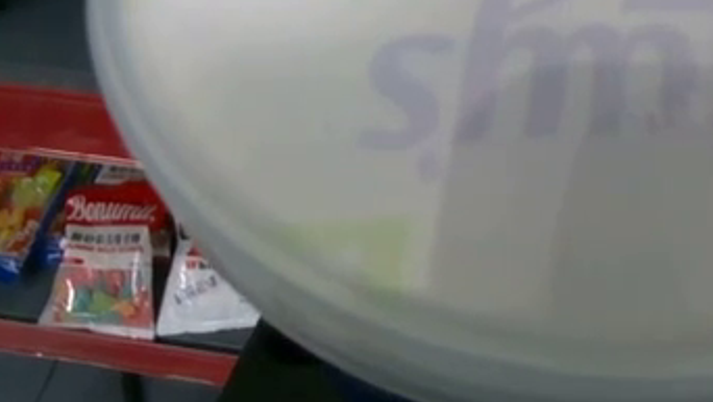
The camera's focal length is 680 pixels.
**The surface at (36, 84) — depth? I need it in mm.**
The depth is 380 millimetres.

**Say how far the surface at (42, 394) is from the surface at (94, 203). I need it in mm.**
Approximately 529 millimetres.

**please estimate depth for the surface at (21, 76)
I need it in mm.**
The depth is 384 millimetres.

